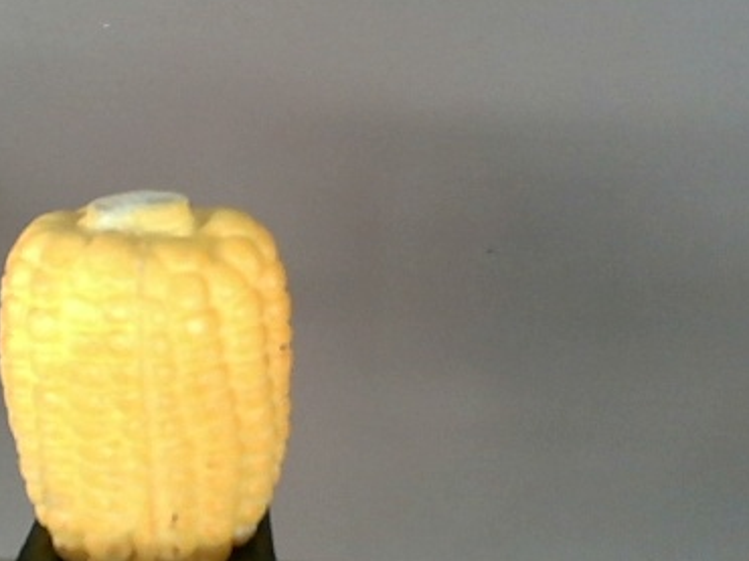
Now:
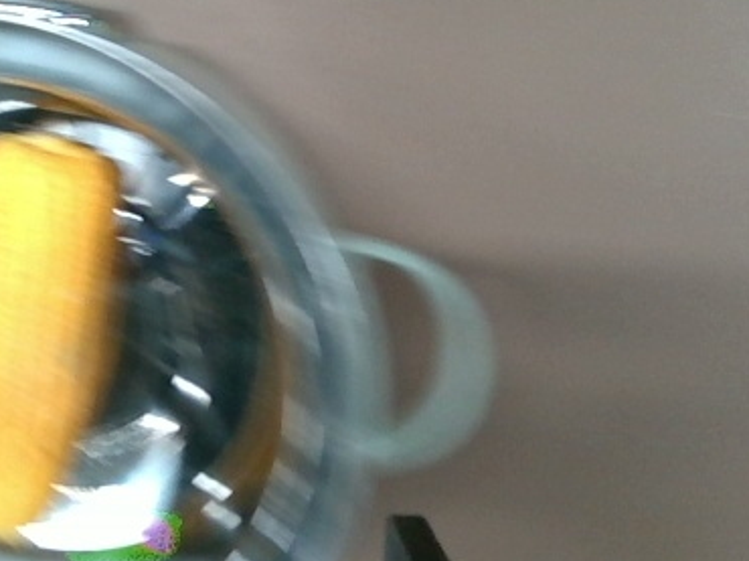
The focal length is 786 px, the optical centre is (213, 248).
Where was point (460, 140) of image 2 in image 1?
out of view
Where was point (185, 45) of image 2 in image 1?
out of view
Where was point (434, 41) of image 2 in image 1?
out of view
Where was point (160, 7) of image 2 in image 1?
out of view
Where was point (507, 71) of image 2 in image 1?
out of view
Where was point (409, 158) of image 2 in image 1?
out of view
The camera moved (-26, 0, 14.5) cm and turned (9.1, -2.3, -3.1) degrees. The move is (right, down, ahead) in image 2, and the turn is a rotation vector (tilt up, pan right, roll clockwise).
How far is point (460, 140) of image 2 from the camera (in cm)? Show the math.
Match in image 1: out of view, so can't triangulate
Depth ≈ 34.2 cm
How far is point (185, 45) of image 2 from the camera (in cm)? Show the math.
Match in image 1: out of view, so can't triangulate
Depth ≈ 34.5 cm
